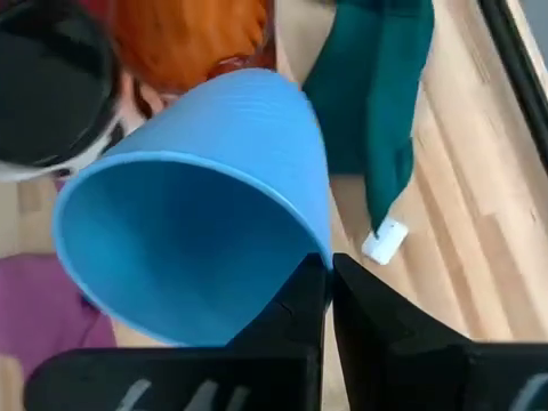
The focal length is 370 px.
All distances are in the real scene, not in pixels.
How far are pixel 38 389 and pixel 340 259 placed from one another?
0.241 ft

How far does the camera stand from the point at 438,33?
429 millimetres

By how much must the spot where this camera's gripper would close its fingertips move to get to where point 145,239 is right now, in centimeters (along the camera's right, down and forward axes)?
(-6.3, -0.7, 2.6)

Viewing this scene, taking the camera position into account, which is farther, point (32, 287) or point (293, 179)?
point (32, 287)

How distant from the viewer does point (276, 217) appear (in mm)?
148

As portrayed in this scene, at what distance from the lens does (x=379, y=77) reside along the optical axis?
376 millimetres

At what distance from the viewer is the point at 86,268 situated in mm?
111

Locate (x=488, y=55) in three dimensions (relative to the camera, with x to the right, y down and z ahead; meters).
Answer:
(0.252, -0.177, 0.418)

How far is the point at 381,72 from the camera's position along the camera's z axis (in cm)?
37.7

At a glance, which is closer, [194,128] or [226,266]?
[194,128]

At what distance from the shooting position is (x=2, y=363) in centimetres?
46.3

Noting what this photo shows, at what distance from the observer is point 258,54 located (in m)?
0.207

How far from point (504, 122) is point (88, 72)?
0.419 m

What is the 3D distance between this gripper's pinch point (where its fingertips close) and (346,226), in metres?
0.323

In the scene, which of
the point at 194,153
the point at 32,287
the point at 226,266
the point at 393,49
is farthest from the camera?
the point at 32,287

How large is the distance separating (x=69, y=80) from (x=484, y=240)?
412 mm

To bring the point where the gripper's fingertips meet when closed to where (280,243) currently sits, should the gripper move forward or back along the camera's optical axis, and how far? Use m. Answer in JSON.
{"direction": "forward", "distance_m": 0.033}

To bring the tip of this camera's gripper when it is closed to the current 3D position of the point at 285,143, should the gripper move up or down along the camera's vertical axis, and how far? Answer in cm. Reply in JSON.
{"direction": "up", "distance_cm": 3.6}

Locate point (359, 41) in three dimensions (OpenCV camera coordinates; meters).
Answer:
(0.094, -0.180, 0.401)

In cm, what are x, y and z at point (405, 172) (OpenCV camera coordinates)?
(15.0, -3.7, 41.2)

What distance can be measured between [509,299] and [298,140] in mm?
393

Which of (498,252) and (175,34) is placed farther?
(498,252)

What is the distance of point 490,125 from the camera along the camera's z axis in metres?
0.411

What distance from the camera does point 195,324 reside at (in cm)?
12.7

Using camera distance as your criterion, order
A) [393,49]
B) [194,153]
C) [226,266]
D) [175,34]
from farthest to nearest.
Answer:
[393,49]
[175,34]
[226,266]
[194,153]

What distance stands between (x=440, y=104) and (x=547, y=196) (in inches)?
6.24

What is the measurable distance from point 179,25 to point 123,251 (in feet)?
0.469
